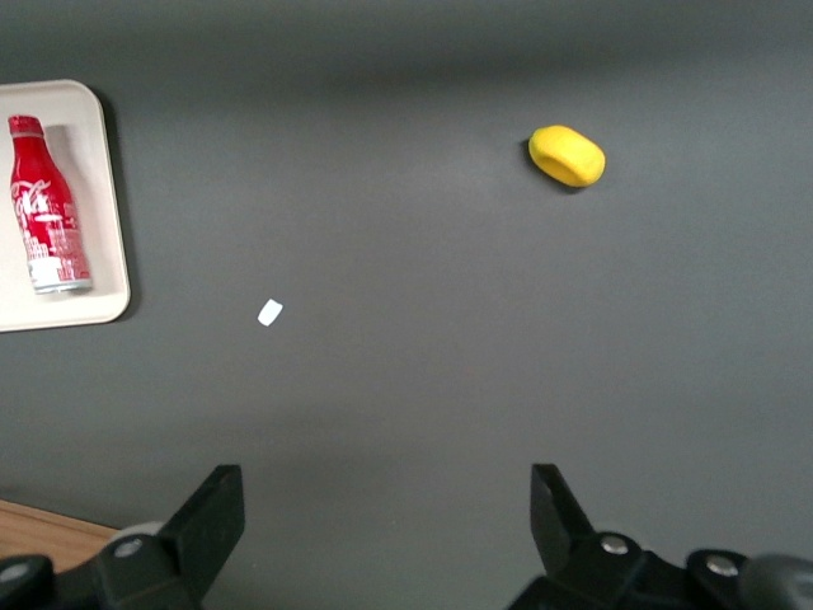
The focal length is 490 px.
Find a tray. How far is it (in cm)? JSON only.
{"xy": [112, 192], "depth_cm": 55.4}
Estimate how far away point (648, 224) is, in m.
0.572
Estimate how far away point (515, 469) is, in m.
0.591
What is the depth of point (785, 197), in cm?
57.3
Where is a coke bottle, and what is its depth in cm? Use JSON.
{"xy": [47, 203], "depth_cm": 50.7}
